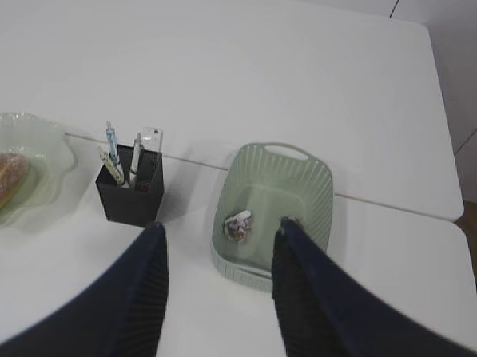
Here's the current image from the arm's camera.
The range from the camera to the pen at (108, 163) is 0.532 meters.
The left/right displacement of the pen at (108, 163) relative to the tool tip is 0.143 meters left.
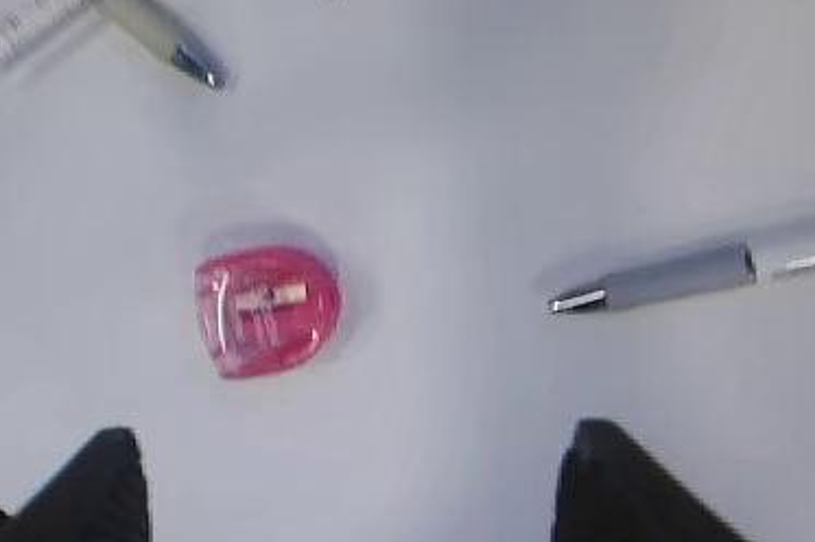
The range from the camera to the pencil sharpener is 0.305 meters.
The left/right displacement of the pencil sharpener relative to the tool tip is 0.018 meters left.
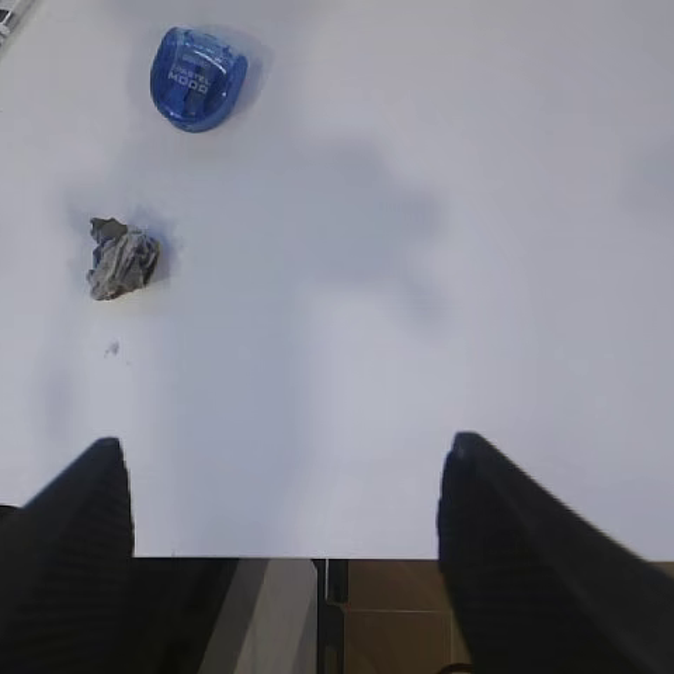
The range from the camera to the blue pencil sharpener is 0.291 meters.
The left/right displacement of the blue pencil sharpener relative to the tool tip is 0.030 meters left.
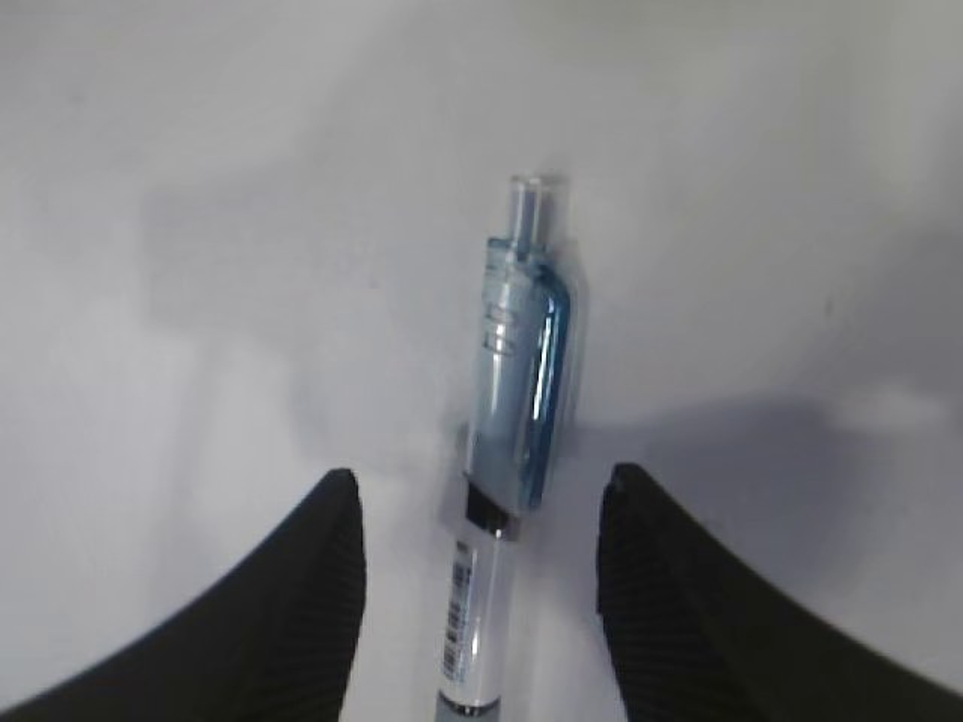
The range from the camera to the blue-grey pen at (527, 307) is 0.128 meters.
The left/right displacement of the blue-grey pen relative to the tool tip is 0.009 meters right.
